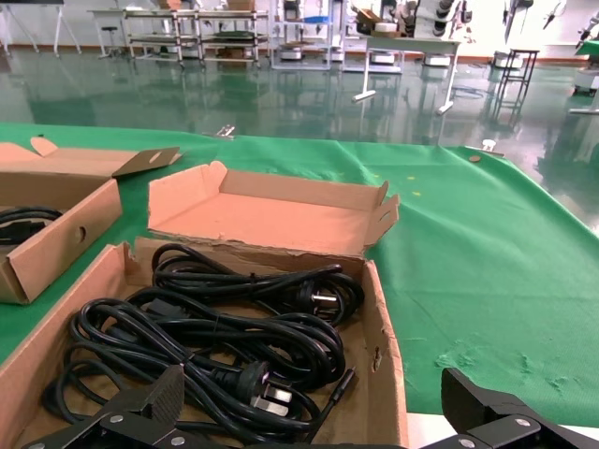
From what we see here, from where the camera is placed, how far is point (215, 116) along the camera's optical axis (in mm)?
3001

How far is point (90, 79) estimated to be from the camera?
13.126ft

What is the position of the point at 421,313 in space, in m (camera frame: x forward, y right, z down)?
(0.335, 0.110, 0.081)

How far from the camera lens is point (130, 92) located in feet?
11.883

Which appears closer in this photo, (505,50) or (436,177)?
(436,177)

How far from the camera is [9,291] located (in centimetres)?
32.7

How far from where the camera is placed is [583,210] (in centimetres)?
172.1

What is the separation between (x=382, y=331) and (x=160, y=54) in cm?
551.2

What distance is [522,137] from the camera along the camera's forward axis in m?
2.574

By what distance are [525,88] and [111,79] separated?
434.9cm

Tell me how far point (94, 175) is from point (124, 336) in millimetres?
266

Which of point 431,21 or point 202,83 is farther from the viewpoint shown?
point 202,83

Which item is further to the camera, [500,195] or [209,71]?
[209,71]

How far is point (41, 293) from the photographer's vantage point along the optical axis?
0.352 meters

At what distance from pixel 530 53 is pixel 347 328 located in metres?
4.163

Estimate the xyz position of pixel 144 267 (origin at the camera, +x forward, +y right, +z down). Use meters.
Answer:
(0.365, -0.156, 0.042)

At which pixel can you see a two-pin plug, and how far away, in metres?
(267, 391), 0.247 metres

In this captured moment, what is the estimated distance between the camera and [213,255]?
360mm
